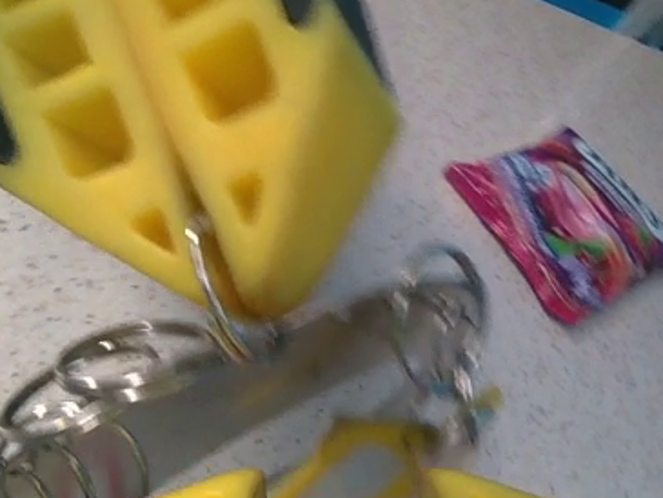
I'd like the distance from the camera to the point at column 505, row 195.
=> roughly 451 millimeters
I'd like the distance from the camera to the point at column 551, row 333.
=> roughly 428 millimeters
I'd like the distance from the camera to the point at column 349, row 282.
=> roughly 380 millimeters
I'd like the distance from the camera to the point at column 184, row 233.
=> roughly 89 millimeters
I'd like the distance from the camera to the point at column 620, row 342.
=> roughly 451 millimeters
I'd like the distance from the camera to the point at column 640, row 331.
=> roughly 469 millimeters
